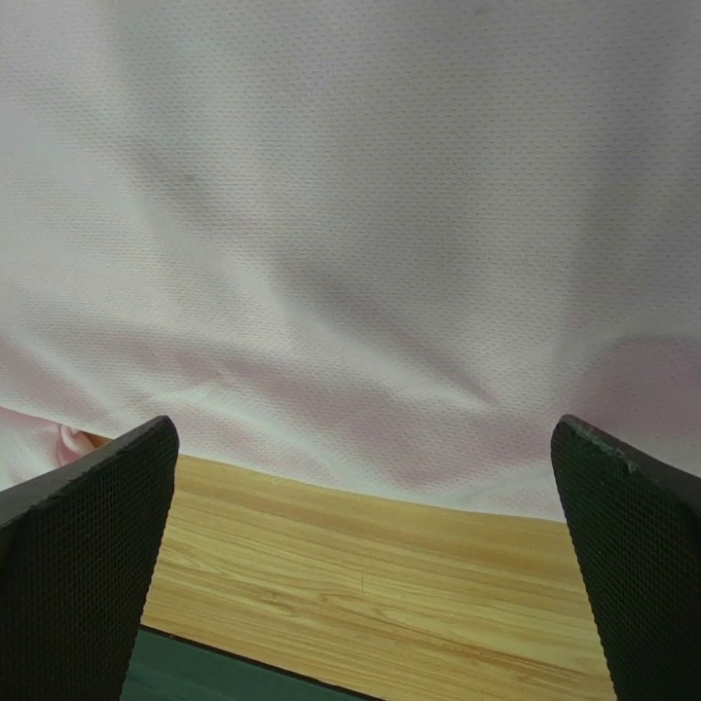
Fingertips: closer than 9.5 centimetres to the cloth at pixel (363, 232)?

yes

